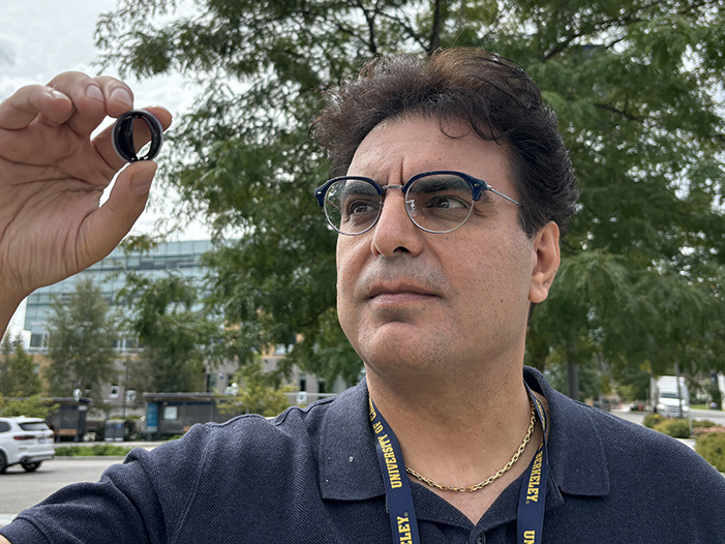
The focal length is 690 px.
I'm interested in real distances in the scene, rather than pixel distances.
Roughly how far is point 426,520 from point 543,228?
96 cm

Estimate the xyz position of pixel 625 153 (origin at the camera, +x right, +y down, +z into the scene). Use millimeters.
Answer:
(2366, -1068, 6304)

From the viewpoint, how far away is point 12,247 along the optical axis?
1.24 m

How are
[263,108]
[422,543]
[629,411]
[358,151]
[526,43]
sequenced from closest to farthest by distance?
1. [422,543]
2. [358,151]
3. [526,43]
4. [263,108]
5. [629,411]

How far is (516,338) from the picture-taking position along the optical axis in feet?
6.07

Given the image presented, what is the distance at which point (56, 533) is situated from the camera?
132 cm

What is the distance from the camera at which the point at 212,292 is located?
308 inches

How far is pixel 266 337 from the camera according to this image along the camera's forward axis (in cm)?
807

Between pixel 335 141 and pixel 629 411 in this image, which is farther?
pixel 629 411

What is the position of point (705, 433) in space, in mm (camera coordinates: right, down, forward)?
(9991, 4721, 20440)

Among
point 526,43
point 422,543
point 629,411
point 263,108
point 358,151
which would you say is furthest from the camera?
point 629,411

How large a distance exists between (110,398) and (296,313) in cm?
4619

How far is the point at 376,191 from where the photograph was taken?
1.85 meters

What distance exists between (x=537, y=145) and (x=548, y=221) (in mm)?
237

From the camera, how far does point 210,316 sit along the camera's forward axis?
26.9 ft

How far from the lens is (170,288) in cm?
727

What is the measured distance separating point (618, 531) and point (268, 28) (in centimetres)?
691

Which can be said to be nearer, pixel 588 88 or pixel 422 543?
pixel 422 543

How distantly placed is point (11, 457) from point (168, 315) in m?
15.1

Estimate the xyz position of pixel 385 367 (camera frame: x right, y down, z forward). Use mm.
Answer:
(55, 234, 1680)

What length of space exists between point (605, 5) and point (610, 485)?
18.9 feet

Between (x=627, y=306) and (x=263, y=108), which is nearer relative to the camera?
(x=627, y=306)

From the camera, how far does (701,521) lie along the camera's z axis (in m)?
1.69
